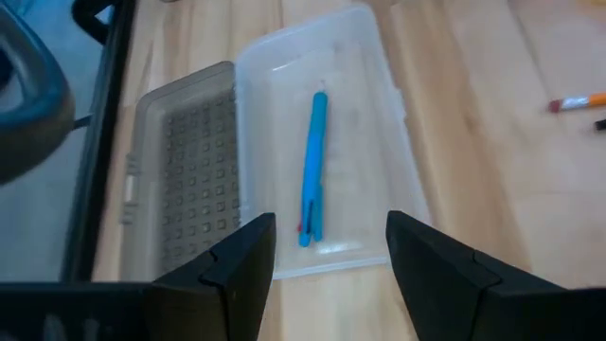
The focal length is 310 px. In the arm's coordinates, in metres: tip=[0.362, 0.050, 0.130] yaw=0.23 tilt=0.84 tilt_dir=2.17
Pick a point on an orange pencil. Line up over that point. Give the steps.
Orange pencil: at (590, 100)
Going straight down, the gripper lands at: (389, 268)
Gap right in the image ≈ 0.146 m
Gap up in the image ≈ 0.100 m
Image right, in the arm's axes = (cos(yaw), sin(yaw)) = (cos(0.23), sin(0.23)) = (0.974, 0.228)
Image up, in the arm's axes = (-sin(yaw), cos(yaw)) = (-0.228, 0.974)
Move = gap right * image right + gap up * image up = 0.146 * (0.974, 0.228) + 0.100 * (-0.228, 0.974) = (0.119, 0.131) m
New position = tip + move = (0.362, 0.050) + (0.119, 0.131) = (0.481, 0.181) m
Distance to move = sqrt(0.119^2 + 0.131^2) = 0.177 m
Lined up before the move (within 0.02 m)? 0.177 >= 0.02, so no
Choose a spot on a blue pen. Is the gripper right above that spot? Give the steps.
Blue pen: at (312, 200)
Going straight down, the gripper lands at: (389, 268)
Gap right in the image ≈ -0.050 m
Gap up in the image ≈ 0.053 m
Image right, in the arm's axes = (cos(yaw), sin(yaw)) = (cos(0.23), sin(0.23)) = (0.974, 0.228)
Image up, in the arm's axes = (-sin(yaw), cos(yaw)) = (-0.228, 0.974)
Move = gap right * image right + gap up * image up = -0.050 * (0.974, 0.228) + 0.053 * (-0.228, 0.974) = (-0.061, 0.040) m
New position = tip + move = (0.362, 0.050) + (-0.061, 0.040) = (0.301, 0.090) m
Distance to move = sqrt((-0.061)^2 + 0.040^2) = 0.073 m
Lined up (within 0.02 m)? 0.073 >= 0.02, so no
